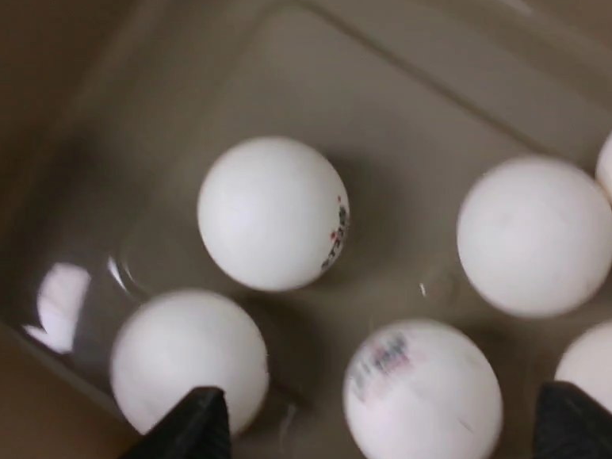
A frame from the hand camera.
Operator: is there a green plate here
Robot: No
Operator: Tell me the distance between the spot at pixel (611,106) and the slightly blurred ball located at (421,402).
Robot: I'd say 10.7 centimeters.
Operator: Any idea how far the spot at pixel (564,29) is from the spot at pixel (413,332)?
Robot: Best guess: 10.4 centimeters.
